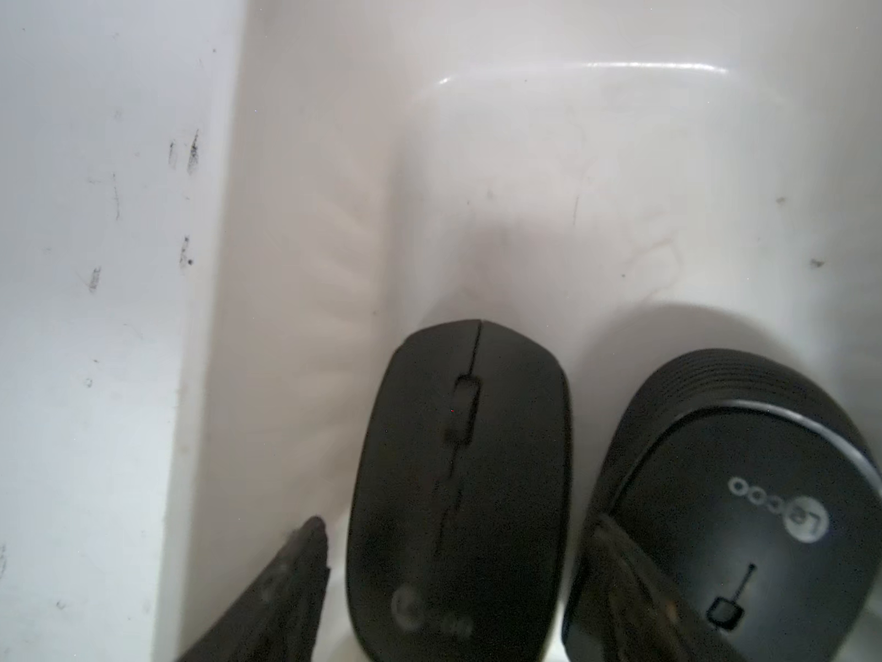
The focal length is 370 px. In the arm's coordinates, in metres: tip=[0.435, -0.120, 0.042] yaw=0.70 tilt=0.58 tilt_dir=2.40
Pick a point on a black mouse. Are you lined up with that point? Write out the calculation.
Black mouse: pixel (739, 486)
Going straight down, the gripper lands at: (455, 533)
Error right in the picture ≈ 0.066 m
Error up in the picture ≈ 0.015 m
Picture right, in the arm's axes = (cos(yaw), sin(yaw)) = (cos(0.70), sin(0.70)) = (0.765, 0.644)
Picture up, in the arm's axes = (-sin(yaw), cos(yaw)) = (-0.644, 0.765)
Move = error right × picture right + error up × picture up = 0.066 × (0.765, 0.644) + 0.015 × (-0.644, 0.765) = (0.041, 0.054) m
Goal = tip + move = (0.435, -0.120) + (0.041, 0.054) = (0.476, -0.066) m
Length of the move = √(0.041² + 0.054²) = 0.068 m
Lined up (within 0.02 m)? 0.068 ≥ 0.02, so no
